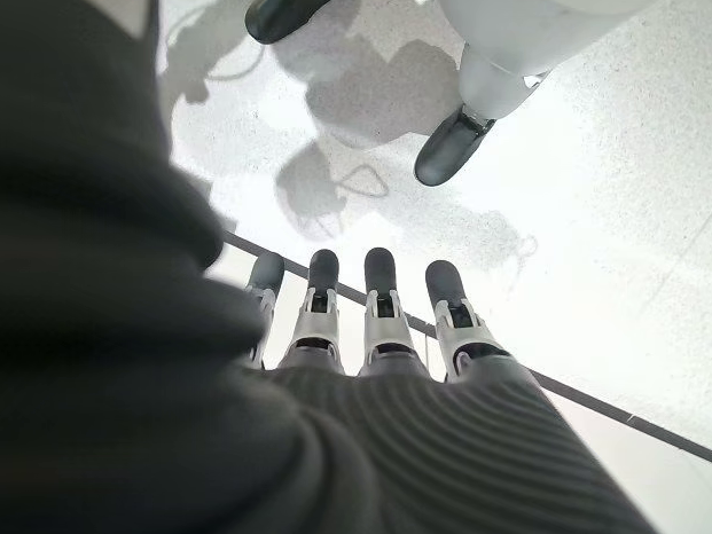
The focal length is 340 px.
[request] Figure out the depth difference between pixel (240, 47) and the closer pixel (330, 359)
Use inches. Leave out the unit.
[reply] 18.0
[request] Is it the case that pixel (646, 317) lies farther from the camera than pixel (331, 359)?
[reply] Yes
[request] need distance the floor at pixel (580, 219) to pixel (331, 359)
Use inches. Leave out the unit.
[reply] 23.1
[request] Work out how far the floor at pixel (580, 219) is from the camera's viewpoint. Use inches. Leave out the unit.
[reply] 22.1
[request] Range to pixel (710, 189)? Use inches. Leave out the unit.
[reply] 20.8
